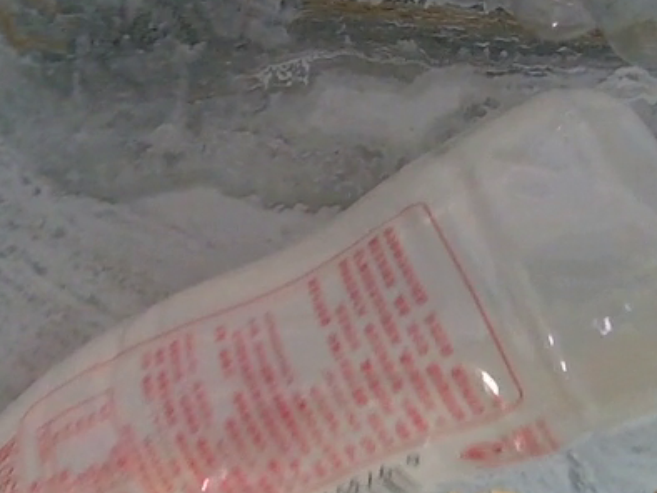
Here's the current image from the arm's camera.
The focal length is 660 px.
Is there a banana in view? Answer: No, there's no banana.
Judging from the image, how far is point [139, 435] from the red-labelled bottle @ [327, 385]? [cm] Answer: roughly 3.3 centimetres
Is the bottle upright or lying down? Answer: The bottle is lying on its side.
Camera-to-point [7, 159] range? [cm] Answer: It's 16.0 centimetres away.
Depth-wise, point [190, 162] or point [315, 255]: which comes first? Answer: Point [315, 255] is closer.
Can you tell me whether the red-labelled bottle @ [327, 385] or point [29, 373] is closer to the camera? Answer: That's the red-labelled bottle @ [327, 385].
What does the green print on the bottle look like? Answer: The print is red, not green.
